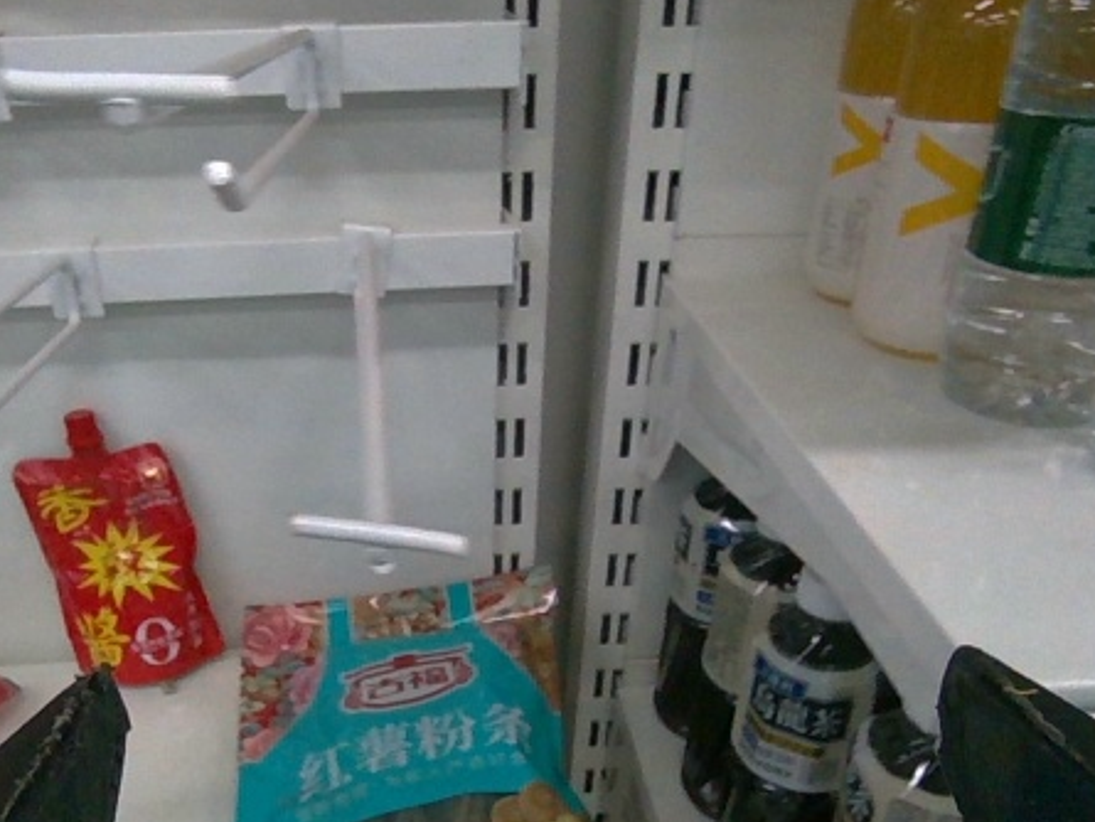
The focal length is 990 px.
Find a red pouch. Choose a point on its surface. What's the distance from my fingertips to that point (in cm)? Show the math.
Where the fingertips would meet: at (517, 720), depth: about 10.0 cm
Red pouch: at (109, 515), depth: about 58.2 cm
Forward = object depth - fingertip depth = 58.2 - 10.0 = 48.2 cm
Right of the fingertips: about -19.8 cm
Down from the fingertips: about -1.2 cm
Total distance = sqrt(forward^2 + right^2 + down^2) = sqrt(48.2^2 + (-19.8)^2 + (-1.2)^2) = 52.1 cm
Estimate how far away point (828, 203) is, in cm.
48.9
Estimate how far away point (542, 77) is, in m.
0.501
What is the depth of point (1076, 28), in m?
0.322
